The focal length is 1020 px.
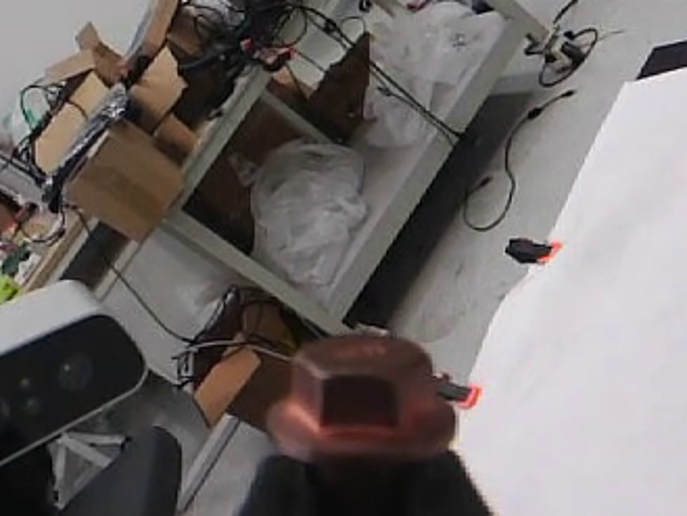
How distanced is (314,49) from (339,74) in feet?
0.48

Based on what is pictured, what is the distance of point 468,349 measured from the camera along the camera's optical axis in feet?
6.88

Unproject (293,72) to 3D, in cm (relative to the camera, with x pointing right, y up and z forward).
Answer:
(-13.7, 51.0, 279.6)

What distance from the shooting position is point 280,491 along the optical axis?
106 millimetres

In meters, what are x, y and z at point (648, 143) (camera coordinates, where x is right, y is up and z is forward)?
(0.219, 0.083, 0.736)

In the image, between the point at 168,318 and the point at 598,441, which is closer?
the point at 598,441

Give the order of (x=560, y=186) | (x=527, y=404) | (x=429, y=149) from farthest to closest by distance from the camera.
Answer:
(x=429, y=149)
(x=560, y=186)
(x=527, y=404)

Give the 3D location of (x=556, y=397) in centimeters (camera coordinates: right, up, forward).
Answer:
(13.6, -8.9, 65.9)

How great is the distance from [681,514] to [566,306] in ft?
0.66

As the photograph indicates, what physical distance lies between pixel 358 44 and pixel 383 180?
57.8 cm

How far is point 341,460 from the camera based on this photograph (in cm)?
10.7

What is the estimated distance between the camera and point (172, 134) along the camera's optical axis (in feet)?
7.31

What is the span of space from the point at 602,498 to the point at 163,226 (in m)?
1.82

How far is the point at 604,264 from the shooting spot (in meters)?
0.70

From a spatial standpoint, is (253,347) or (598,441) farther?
(253,347)

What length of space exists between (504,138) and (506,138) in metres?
0.01

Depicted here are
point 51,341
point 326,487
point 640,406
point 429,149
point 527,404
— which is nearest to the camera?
point 326,487

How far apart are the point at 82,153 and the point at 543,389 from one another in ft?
5.29

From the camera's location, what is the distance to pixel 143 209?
6.945ft

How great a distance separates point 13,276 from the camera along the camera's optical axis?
270.1cm

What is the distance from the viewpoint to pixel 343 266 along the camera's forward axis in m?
2.42

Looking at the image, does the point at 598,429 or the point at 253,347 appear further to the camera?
the point at 253,347

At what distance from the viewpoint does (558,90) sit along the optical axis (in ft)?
7.91
